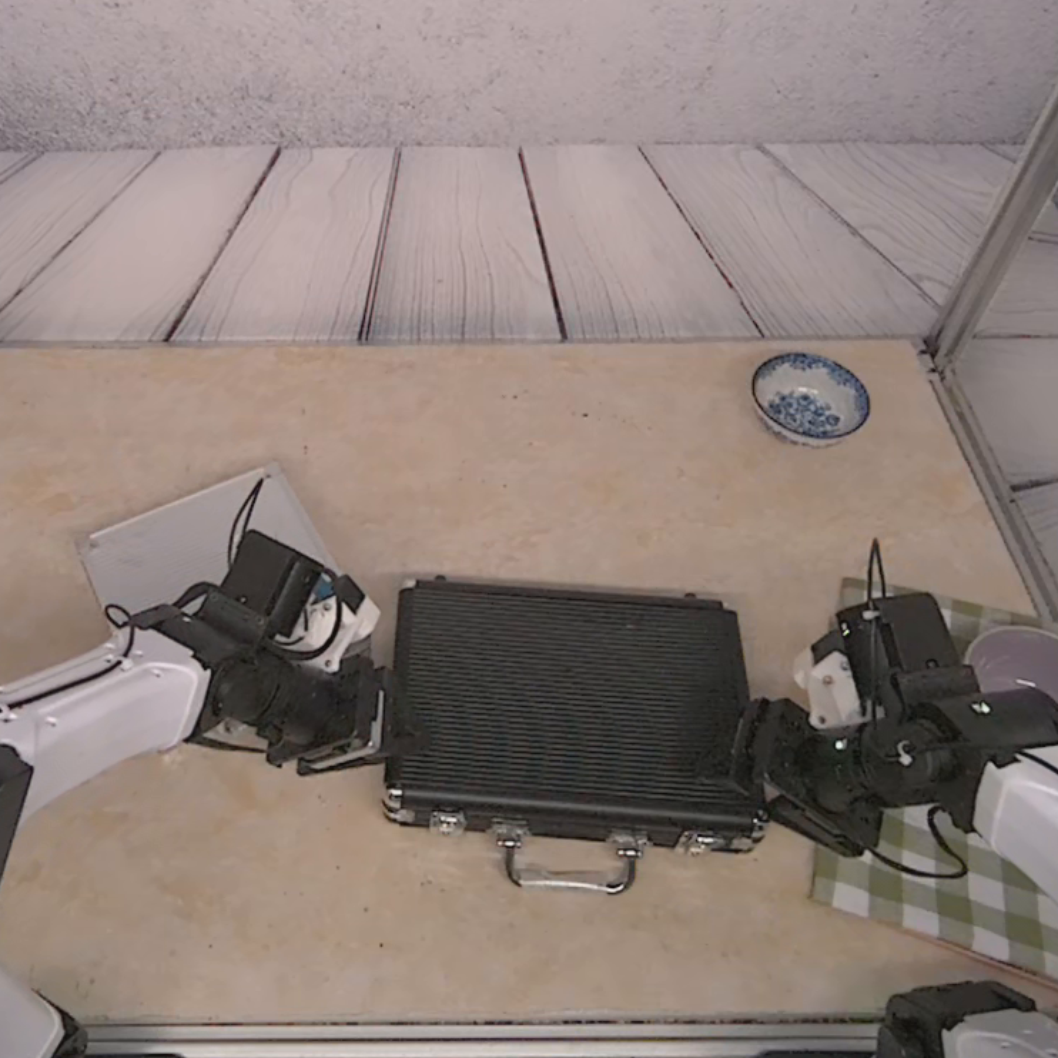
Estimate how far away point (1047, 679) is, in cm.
93.0
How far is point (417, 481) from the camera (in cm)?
112.2
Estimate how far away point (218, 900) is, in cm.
84.9
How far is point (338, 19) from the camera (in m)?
0.975
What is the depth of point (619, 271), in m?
1.200
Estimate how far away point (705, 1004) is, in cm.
79.2
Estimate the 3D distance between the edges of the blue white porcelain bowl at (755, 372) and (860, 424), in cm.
11.9
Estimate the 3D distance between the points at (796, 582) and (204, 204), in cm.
70.2
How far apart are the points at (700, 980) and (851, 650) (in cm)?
29.4
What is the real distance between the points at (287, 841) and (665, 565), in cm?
44.3
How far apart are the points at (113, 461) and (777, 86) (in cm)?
76.2
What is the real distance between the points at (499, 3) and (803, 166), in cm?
36.5
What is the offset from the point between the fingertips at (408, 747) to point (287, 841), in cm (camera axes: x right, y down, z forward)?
-9.8, 8.3, 2.2
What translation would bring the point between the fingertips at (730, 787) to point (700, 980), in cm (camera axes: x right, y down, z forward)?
-3.1, 13.5, -2.8
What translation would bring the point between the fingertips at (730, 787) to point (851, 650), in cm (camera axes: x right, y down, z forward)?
3.8, -13.3, -12.8
